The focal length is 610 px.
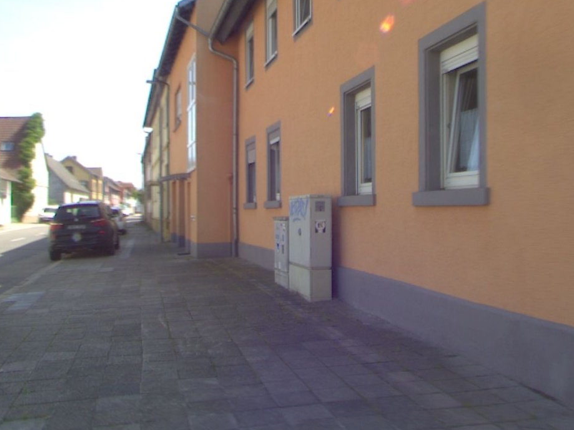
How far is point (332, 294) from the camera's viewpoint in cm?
875

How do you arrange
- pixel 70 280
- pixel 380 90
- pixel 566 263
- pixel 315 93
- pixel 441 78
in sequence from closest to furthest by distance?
pixel 566 263 → pixel 441 78 → pixel 380 90 → pixel 315 93 → pixel 70 280

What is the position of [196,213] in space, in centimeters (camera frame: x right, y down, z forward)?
(-240, -4, 1622)

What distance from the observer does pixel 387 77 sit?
7146mm

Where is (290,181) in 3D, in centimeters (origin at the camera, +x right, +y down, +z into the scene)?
(7, -59, 1123)

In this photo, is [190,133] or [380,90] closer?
[380,90]

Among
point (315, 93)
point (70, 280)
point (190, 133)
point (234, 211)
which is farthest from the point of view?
point (190, 133)

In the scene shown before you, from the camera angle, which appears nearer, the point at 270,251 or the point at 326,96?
the point at 326,96

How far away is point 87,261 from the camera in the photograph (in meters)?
16.8

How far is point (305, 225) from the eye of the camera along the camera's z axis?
8.75 meters

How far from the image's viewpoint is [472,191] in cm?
557

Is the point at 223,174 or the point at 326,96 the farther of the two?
the point at 223,174

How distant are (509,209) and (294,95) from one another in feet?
21.7

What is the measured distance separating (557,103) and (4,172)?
55.8 meters

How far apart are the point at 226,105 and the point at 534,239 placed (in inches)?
495

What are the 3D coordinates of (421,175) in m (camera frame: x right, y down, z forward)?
(1.38, -0.39, 6.34)

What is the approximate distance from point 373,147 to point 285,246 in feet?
9.08

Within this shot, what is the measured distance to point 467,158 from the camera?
6.28 meters

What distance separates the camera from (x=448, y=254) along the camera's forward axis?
19.1 feet

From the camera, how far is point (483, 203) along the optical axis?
5142mm

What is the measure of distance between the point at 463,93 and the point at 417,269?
5.87 feet

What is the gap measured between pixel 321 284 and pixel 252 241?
6.20 m

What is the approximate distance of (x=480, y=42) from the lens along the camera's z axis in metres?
5.33
